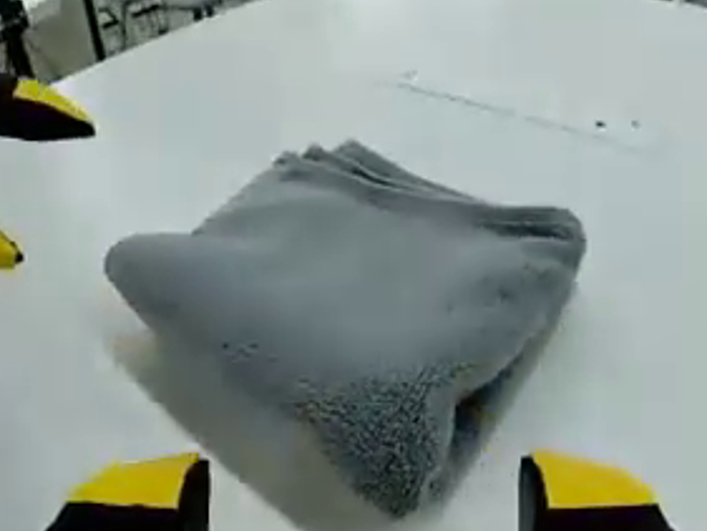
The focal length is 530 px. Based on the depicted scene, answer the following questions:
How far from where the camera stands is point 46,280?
0.325m

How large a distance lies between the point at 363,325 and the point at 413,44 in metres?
0.492

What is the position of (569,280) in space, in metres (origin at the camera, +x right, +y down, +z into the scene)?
(0.099, 0.008, 0.230)

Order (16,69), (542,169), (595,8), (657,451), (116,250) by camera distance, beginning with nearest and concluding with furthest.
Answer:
(657,451) < (116,250) < (542,169) < (595,8) < (16,69)

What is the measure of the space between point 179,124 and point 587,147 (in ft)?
1.225

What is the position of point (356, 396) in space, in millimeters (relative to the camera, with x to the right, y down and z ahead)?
(1, 44, 176)

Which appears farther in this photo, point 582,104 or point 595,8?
point 595,8

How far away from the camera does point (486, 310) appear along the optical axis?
0.690 ft

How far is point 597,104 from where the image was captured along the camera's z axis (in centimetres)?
43.8

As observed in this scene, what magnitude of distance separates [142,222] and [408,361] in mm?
258

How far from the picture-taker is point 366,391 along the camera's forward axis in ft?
0.578

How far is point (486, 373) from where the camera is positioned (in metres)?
0.192

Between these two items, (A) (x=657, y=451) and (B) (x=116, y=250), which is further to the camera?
(B) (x=116, y=250)

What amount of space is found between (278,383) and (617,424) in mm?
149

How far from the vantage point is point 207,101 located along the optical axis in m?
0.525

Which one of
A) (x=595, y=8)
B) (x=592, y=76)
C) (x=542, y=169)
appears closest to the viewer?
(x=542, y=169)

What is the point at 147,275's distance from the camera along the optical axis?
240 millimetres

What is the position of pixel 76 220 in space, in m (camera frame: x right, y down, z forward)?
(-0.218, -0.033, 0.379)

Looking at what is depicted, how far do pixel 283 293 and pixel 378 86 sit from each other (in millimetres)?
344

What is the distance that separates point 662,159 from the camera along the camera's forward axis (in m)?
0.362

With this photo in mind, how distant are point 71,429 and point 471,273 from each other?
20.7cm

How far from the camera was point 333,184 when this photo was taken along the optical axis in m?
0.301
